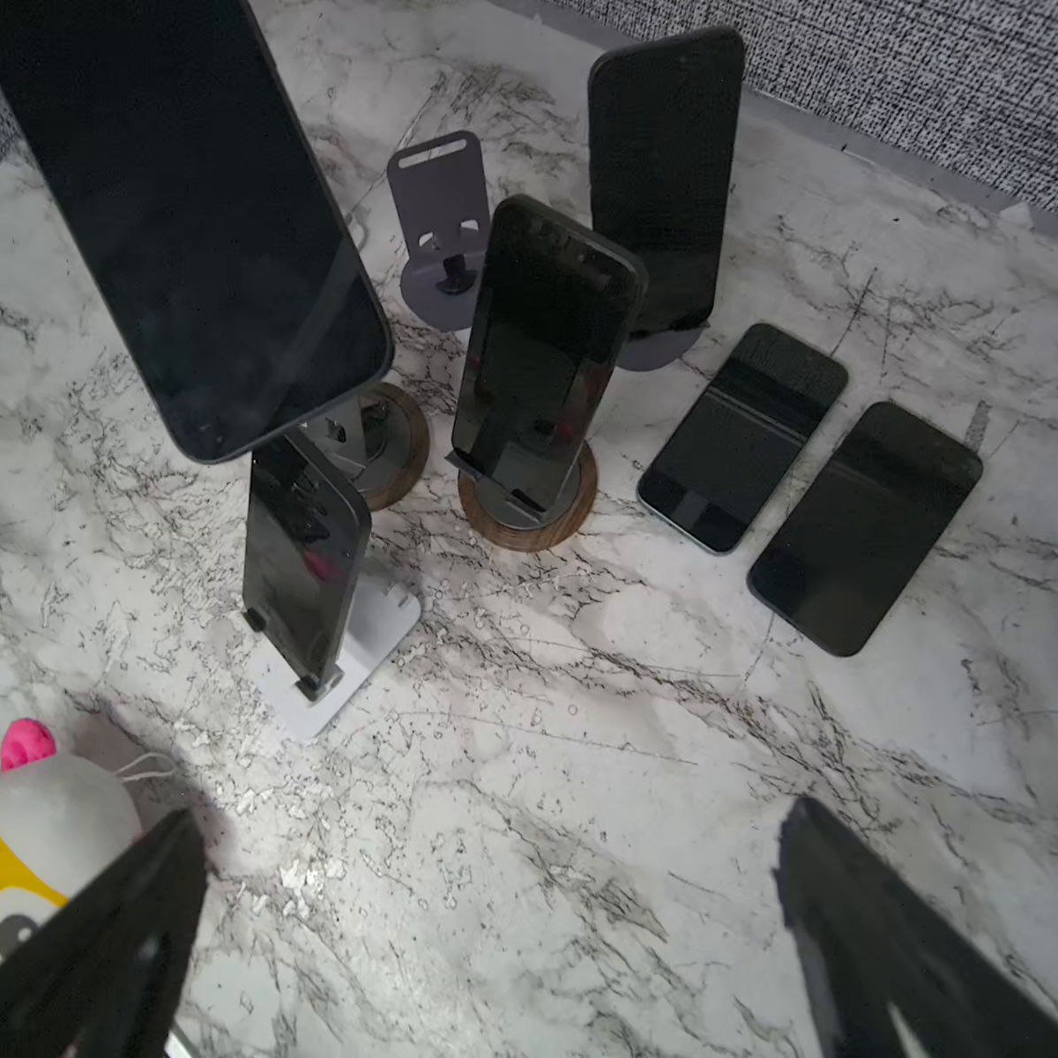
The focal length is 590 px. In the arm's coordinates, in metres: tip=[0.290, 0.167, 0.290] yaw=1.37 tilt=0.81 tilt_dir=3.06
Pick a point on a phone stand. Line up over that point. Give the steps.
Phone stand: at (438, 185)
Spot straight below the gripper: (522, 757)
Offset right in the picture ≈ -0.036 m
Offset up in the picture ≈ 0.314 m
Picture right, in the arm's axes = (cos(yaw), sin(yaw)) = (cos(1.37), sin(1.37)) = (0.199, 0.980)
Picture up, in the arm's axes = (-sin(yaw), cos(yaw)) = (-0.980, 0.199)
Move = offset right × picture right + offset up × picture up = -0.036 × (0.199, 0.980) + 0.314 × (-0.980, 0.199) = (-0.315, 0.027) m
New position = tip + move = (0.290, 0.167) + (-0.315, 0.027) = (-0.025, 0.194) m
Distance to move = √((-0.315)² + 0.027²) = 0.316 m
Lined up before moving (within 0.02 m)? 0.316 ≥ 0.02, so no
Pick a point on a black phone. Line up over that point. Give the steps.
Black phone: at (667, 85)
Spot straight below the gripper: (522, 757)
Offset right in the picture ≈ 0.085 m
Offset up in the picture ≈ 0.284 m
Picture right, in the arm's axes = (cos(yaw), sin(yaw)) = (cos(1.37), sin(1.37)) = (0.199, 0.980)
Picture up, in the arm's axes = (-sin(yaw), cos(yaw)) = (-0.980, 0.199)
Move = offset right × picture right + offset up × picture up = 0.085 × (0.199, 0.980) + 0.284 × (-0.980, 0.199) = (-0.261, 0.140) m
New position = tip + move = (0.290, 0.167) + (-0.261, 0.140) = (0.029, 0.307) m
Distance to move = √((-0.261)² + 0.140²) = 0.296 m
Lined up before moving (within 0.02 m)? 0.296 ≥ 0.02, so no
